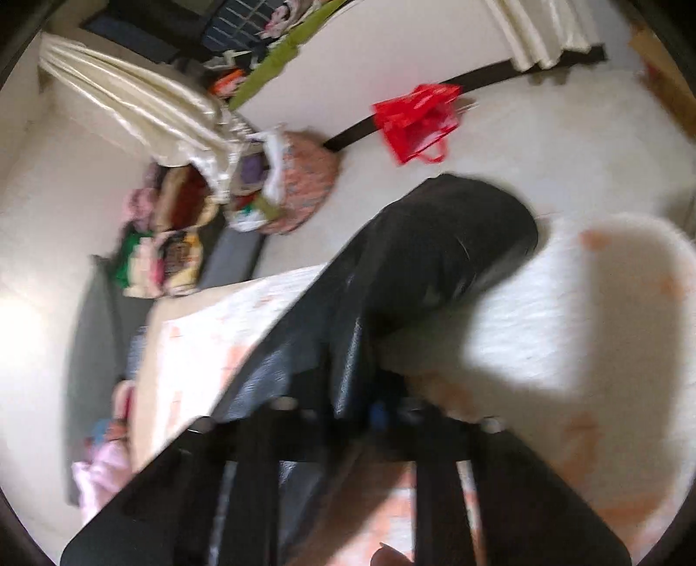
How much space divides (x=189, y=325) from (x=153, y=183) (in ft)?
4.163

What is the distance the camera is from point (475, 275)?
107 mm

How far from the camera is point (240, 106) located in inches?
46.02

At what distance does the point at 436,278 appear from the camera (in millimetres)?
105

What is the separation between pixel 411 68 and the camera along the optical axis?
866mm

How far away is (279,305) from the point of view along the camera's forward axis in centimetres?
19.3

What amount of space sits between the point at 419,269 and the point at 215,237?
1.282m

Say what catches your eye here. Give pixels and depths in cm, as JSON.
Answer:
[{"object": "red bag", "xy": [417, 122], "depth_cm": 74.2}, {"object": "patterned basket", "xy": [300, 182], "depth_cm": 98.9}]

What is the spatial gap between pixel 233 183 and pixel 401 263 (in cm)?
117.3

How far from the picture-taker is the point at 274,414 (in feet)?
0.244

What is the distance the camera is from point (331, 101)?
111.1cm

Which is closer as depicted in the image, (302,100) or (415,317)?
(415,317)

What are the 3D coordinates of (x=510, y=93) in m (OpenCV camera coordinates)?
(0.561, -0.657, 0.603)

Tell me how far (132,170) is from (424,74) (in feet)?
5.971

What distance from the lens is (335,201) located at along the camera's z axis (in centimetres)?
104.5

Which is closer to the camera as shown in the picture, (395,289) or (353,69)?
(395,289)

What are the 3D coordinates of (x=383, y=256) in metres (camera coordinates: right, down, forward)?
(0.015, -0.012, 0.106)

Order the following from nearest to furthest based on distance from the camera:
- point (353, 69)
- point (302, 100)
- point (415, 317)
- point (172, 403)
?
1. point (415, 317)
2. point (172, 403)
3. point (353, 69)
4. point (302, 100)
